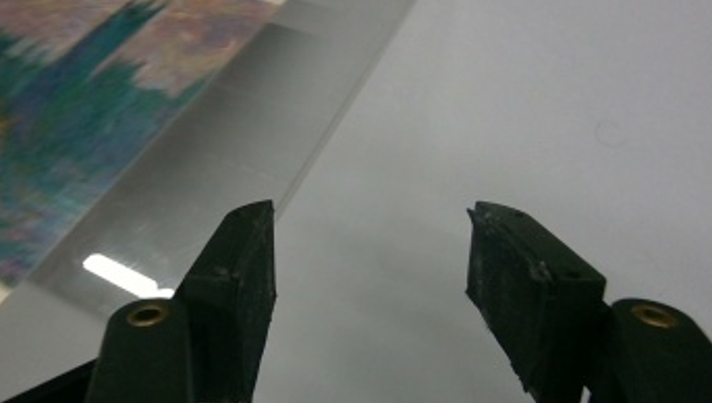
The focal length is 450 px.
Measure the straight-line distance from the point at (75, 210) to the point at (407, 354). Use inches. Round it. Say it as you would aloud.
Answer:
four inches
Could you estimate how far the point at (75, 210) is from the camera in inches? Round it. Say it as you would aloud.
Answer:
five inches
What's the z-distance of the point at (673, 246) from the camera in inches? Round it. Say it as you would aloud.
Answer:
six inches
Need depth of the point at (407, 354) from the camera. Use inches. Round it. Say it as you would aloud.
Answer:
six inches
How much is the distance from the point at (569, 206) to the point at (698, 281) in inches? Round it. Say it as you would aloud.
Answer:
two inches
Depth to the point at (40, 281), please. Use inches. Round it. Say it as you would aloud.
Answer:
six inches
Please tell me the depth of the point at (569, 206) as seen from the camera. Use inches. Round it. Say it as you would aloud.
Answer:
seven inches
